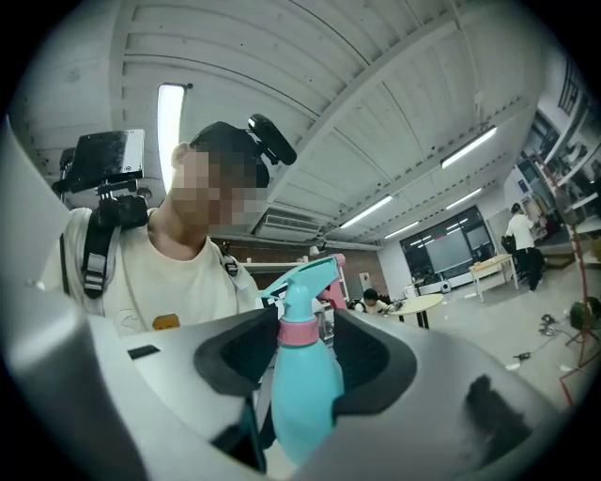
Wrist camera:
farther from lens, pixel (257, 250) or the pink collar at (299, 332): Pixel (257, 250).
pixel (338, 238) camera depth: 5.02 m.
camera-to-pixel (282, 255) distance: 3.59 m.
